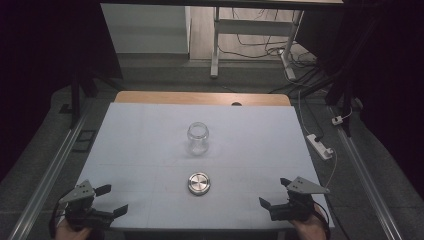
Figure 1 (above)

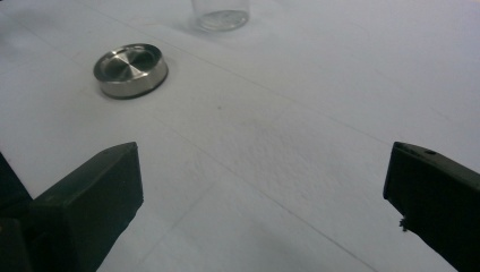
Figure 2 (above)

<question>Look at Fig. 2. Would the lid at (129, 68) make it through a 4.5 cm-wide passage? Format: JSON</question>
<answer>{"value": false}</answer>
